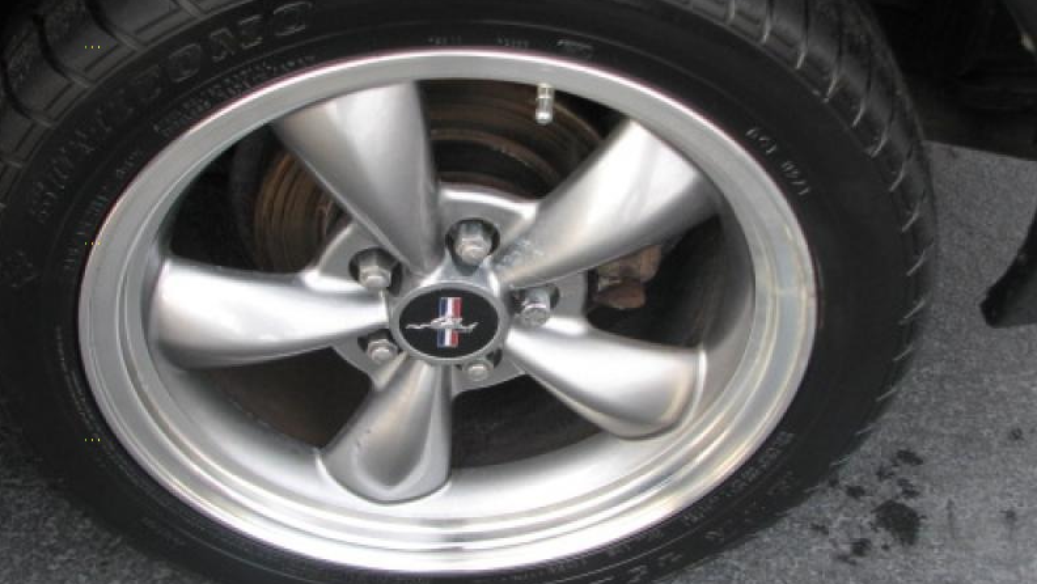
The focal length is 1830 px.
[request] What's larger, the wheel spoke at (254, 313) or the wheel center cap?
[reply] the wheel spoke
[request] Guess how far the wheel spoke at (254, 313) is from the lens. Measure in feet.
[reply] 4 feet
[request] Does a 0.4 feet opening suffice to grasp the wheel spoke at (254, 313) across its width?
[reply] yes
